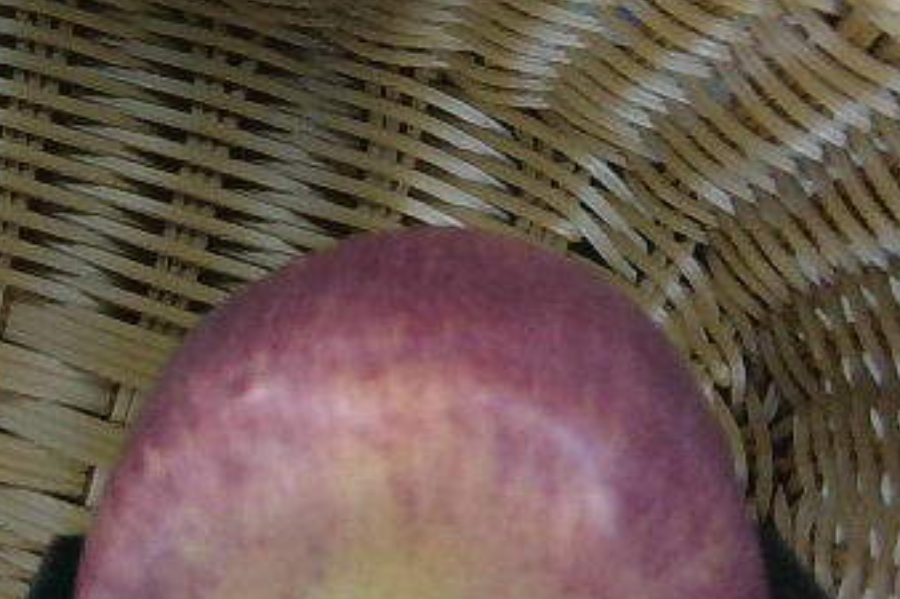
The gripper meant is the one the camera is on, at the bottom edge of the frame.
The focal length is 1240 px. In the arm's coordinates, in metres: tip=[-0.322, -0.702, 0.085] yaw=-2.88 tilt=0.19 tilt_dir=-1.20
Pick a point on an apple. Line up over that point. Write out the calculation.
Apple: pixel (427, 528)
Going straight down, the gripper lands at: (408, 581)
Gap right in the image ~ 0.000 m
Gap up in the image ~ 0.016 m
Image right, in the arm's axes = (cos(yaw), sin(yaw)) = (cos(-2.88), sin(-2.88)) = (-0.966, -0.259)
Image up, in the arm's axes = (-sin(yaw), cos(yaw)) = (0.259, -0.966)
Move = gap right * image right + gap up * image up = 0.000 * (-0.966, -0.259) + 0.016 * (0.259, -0.966) = (0.004, -0.015) m
Target = tip + move = (-0.322, -0.702) + (0.004, -0.015) = (-0.318, -0.717) m
Distance to move = sqrt(0.004**2 + (-0.015)**2) = 0.016 m
Lined up already (within 0.02 m)? 0.016 < 0.02, so yes
